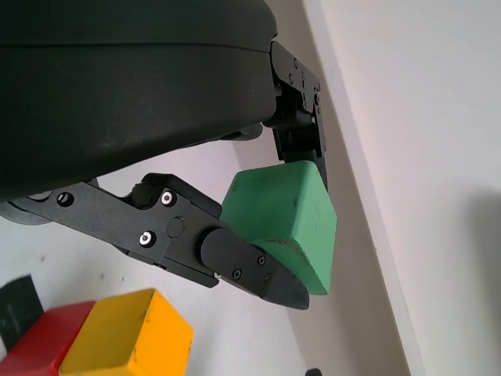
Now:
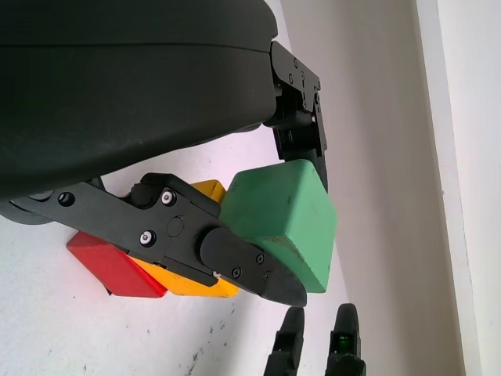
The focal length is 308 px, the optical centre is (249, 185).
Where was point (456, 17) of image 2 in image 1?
[354, 96]
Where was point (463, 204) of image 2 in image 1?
[391, 249]
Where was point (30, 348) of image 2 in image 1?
out of view
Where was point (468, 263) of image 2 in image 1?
[405, 303]
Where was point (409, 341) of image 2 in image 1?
out of view
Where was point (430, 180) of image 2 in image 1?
[360, 231]
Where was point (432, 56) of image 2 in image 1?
[342, 126]
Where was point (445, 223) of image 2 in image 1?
[380, 269]
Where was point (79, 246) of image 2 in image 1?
[6, 374]
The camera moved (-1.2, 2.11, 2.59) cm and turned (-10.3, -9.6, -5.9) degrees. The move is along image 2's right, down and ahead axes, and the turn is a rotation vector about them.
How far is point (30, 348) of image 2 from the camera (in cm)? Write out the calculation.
Match in image 1: out of view, so can't triangulate
Depth by eye ≈ 14.8 cm
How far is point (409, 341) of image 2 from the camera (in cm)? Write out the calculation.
Match in image 1: out of view, so can't triangulate
Depth by eye ≈ 66.9 cm
